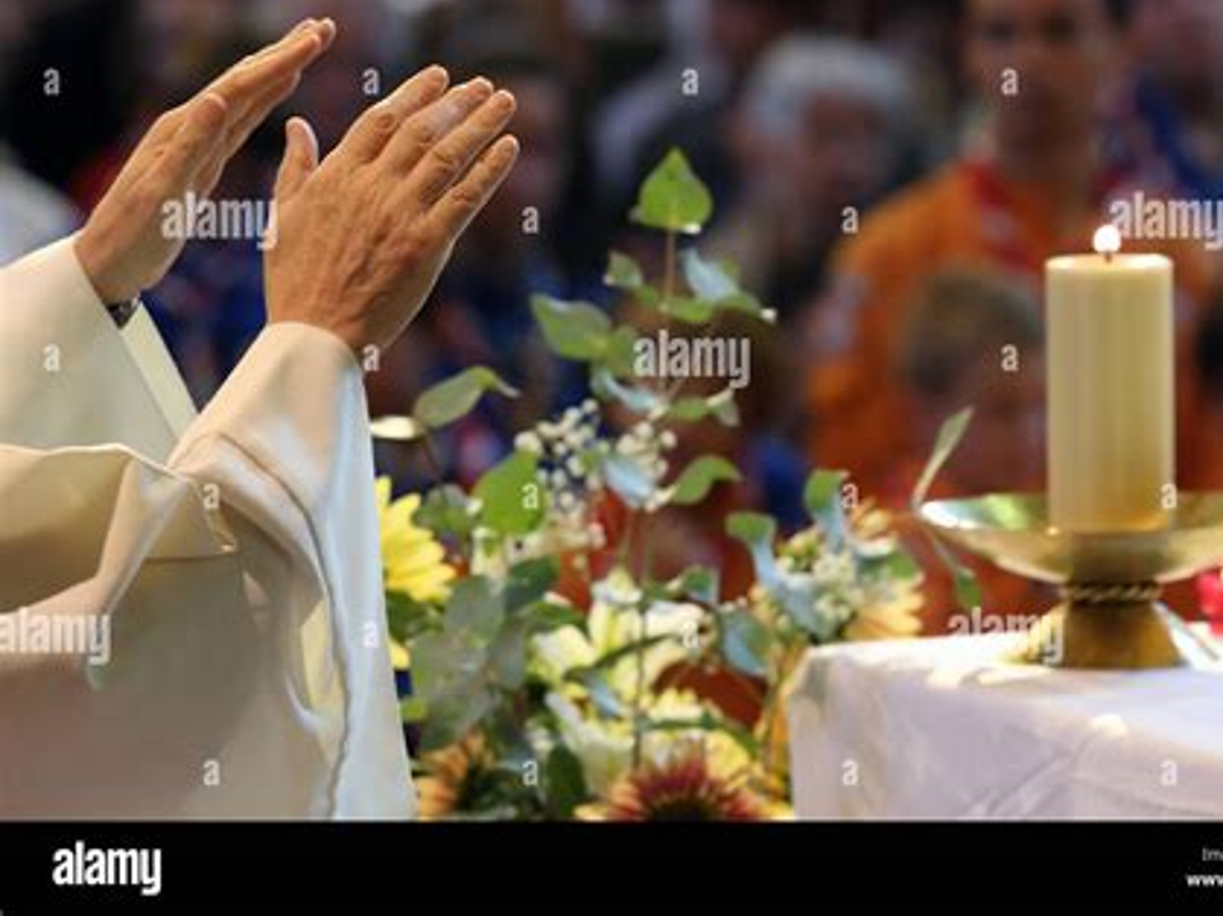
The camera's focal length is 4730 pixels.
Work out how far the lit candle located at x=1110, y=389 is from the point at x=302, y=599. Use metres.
0.51 m
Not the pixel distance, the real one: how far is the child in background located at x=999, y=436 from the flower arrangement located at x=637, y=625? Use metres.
1.33 m
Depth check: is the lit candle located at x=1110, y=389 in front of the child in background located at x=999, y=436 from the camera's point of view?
yes
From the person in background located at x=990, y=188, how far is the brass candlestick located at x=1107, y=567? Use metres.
1.81 m
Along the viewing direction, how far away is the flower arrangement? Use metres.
3.18 m
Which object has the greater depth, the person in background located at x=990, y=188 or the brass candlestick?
the person in background
